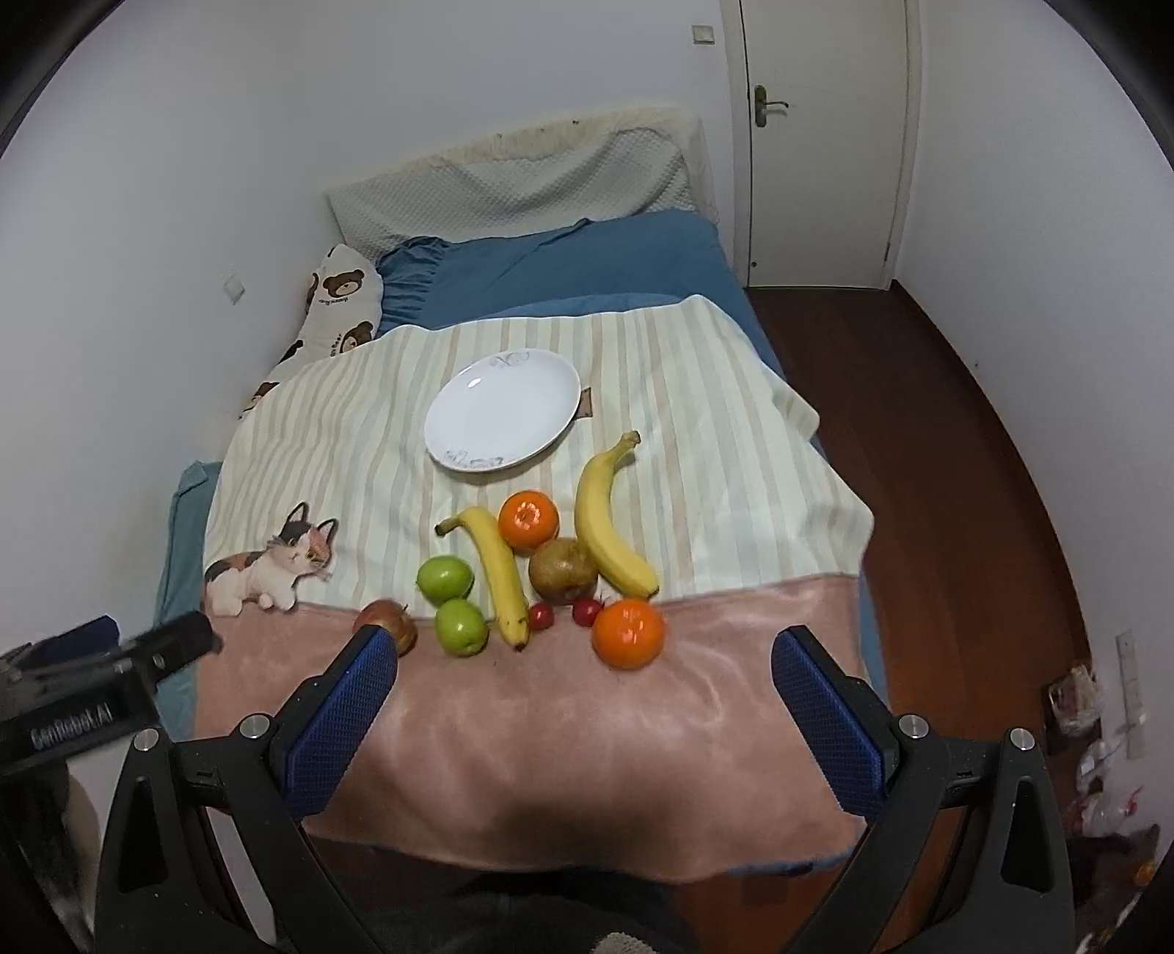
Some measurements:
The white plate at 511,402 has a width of 20.6 cm.
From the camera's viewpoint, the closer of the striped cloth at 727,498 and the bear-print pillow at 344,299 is the striped cloth.
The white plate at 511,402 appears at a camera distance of 56.7 cm.
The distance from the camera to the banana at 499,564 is 45.3 cm.
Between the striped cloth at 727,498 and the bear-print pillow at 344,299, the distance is 146.6 cm.
